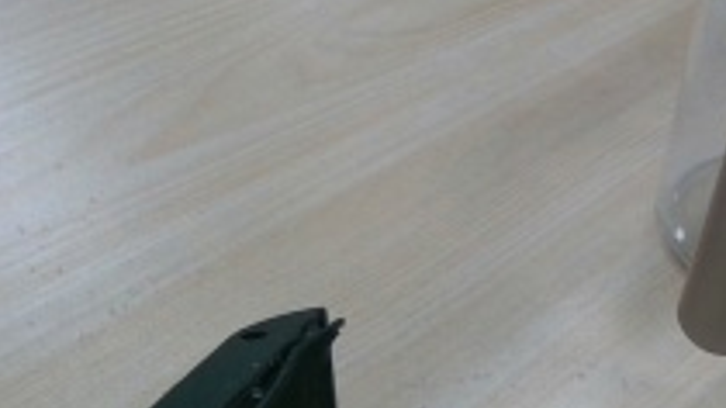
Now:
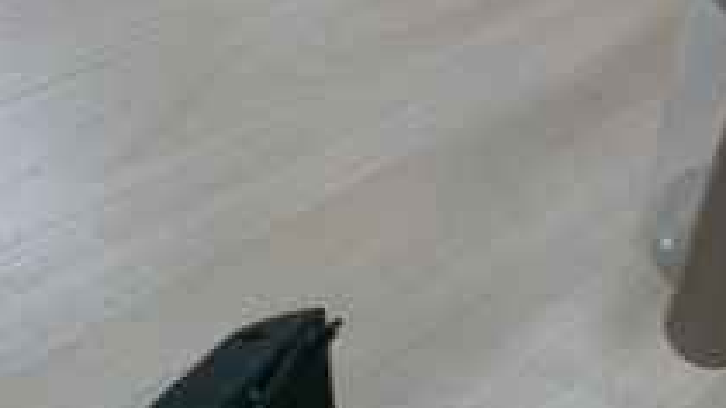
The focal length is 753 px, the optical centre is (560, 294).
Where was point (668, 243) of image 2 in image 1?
[681, 235]
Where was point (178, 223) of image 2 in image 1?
[199, 214]
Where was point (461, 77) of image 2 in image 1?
[475, 72]
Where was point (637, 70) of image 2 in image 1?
[650, 64]
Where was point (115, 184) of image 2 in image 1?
[138, 177]
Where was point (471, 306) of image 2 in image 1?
[487, 295]
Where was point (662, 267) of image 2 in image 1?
[675, 258]
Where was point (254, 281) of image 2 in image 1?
[273, 271]
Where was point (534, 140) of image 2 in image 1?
[547, 133]
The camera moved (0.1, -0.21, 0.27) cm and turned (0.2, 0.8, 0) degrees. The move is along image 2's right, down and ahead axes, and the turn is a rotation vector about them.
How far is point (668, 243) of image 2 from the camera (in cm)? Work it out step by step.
In image 1: (681, 235)
Lens distortion: small
Corrected for the turn = (681, 235) rotated by (-0.2, -0.8, 0) degrees = (670, 238)
Shift in y = 238 - 243 = -5 px, too small to triangulate
Estimated depth ≈ 19.6 cm
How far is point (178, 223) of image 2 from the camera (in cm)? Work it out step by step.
In image 1: (199, 214)
Lens distortion: small
Corrected for the turn = (199, 214) rotated by (-0.2, -0.8, 0) degrees = (186, 216)
Shift in x = 186 - 178 = 8 px, too small to triangulate
Estimated depth ≈ 20.2 cm
